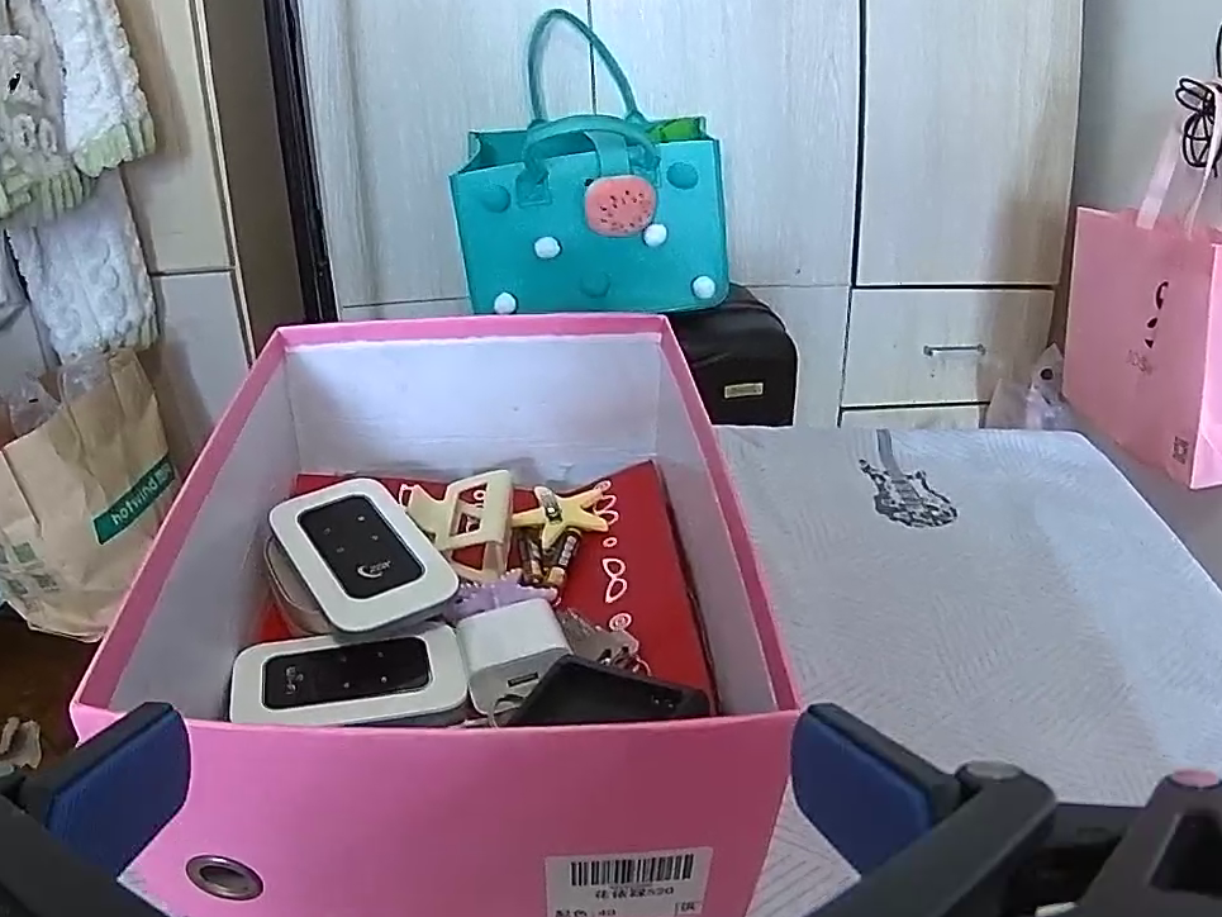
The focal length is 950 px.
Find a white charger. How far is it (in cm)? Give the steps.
Pixel: (512, 655)
Edge pixels: (467, 670), (567, 642)
Size in the image = sqrt((567 - 467)**2 + (670 - 642)**2) = 104 px
Actual size ~ 4.1 cm
Distance from the camera = focal length * actual size / size in the image = 950 * 4.1 / 104 = 37.5 cm
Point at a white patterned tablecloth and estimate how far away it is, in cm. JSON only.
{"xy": [974, 573], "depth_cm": 44.5}
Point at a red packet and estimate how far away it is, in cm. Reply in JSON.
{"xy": [638, 560], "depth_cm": 43.1}
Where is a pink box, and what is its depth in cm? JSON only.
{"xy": [467, 826], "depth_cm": 25.4}
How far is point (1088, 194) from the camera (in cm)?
109.8
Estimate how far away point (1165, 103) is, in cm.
87.7
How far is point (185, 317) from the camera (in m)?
1.386
